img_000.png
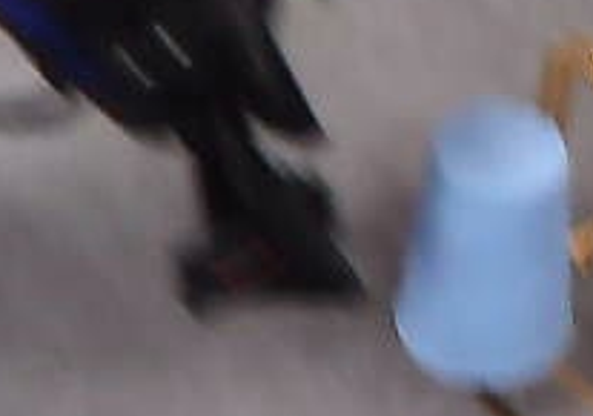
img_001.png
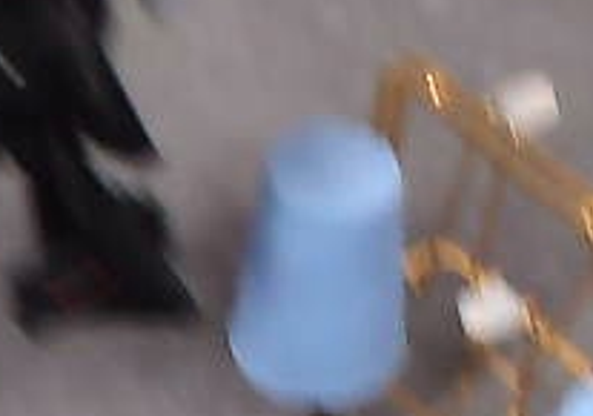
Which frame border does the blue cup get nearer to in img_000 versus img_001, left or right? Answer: right
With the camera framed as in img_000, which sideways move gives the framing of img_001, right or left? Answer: right
